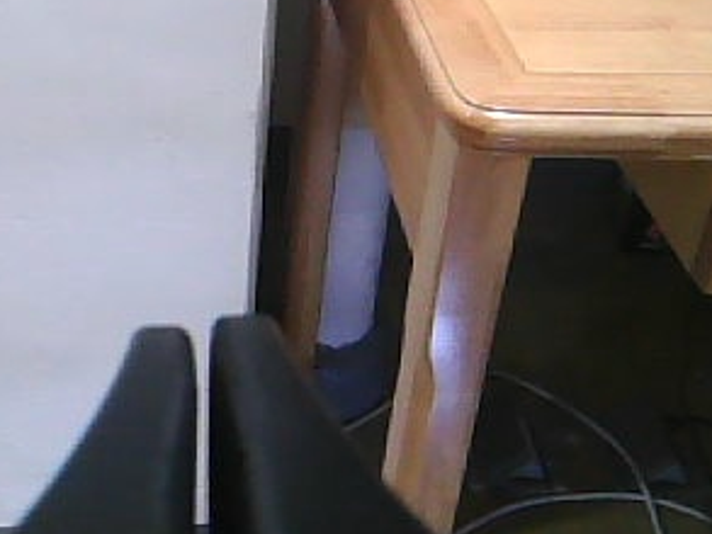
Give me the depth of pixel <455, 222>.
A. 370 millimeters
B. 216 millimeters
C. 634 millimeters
C

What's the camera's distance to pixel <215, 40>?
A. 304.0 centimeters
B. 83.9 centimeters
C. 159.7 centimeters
B

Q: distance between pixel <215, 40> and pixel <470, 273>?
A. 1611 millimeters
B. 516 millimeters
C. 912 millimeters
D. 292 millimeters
D

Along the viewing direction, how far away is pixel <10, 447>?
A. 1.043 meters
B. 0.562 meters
A

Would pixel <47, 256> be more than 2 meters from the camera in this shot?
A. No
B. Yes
A

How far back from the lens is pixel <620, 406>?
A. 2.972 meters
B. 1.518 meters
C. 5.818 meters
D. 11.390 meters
B

